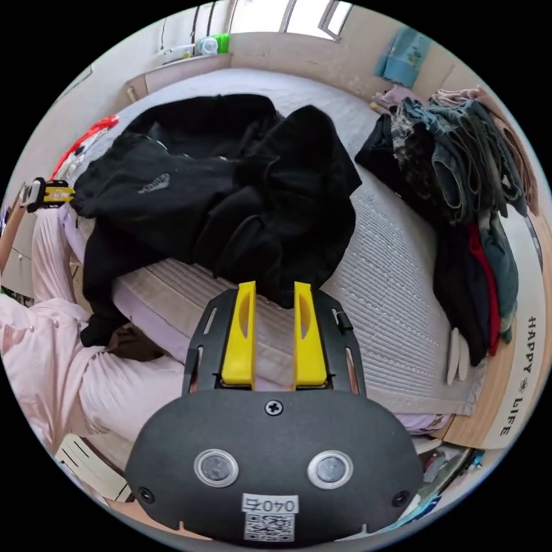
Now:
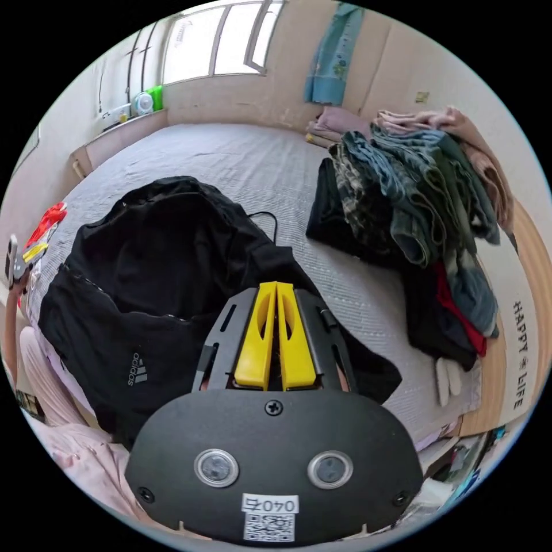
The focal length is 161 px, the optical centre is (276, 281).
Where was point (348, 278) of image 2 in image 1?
[386, 203]
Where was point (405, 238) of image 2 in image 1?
[444, 171]
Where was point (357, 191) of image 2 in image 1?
[407, 131]
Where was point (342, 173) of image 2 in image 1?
[398, 123]
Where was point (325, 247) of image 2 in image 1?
[371, 175]
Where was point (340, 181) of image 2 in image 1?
[394, 127]
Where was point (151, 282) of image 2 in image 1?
[202, 149]
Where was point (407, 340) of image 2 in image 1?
[432, 286]
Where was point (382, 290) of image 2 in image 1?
[417, 231]
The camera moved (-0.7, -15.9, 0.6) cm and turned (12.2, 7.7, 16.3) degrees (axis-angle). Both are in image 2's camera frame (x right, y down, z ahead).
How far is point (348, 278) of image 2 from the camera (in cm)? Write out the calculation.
In image 1: (386, 203)
Lens distortion: too large to triangulate
Depth ≈ 34.8 cm
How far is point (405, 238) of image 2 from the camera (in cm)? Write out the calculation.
In image 1: (444, 171)
Lens distortion: too large to triangulate
Depth ≈ 22.9 cm
